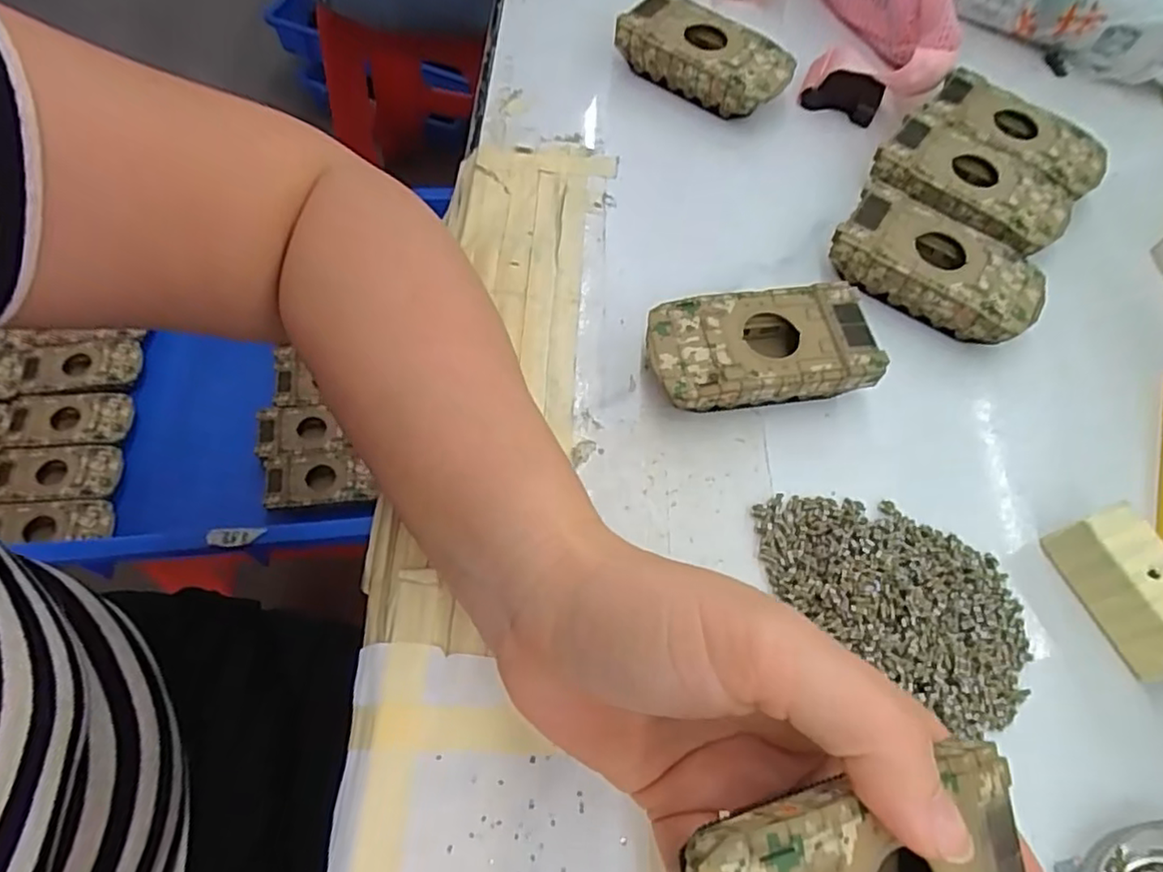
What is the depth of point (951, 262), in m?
0.298
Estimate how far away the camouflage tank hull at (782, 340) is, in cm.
28.5
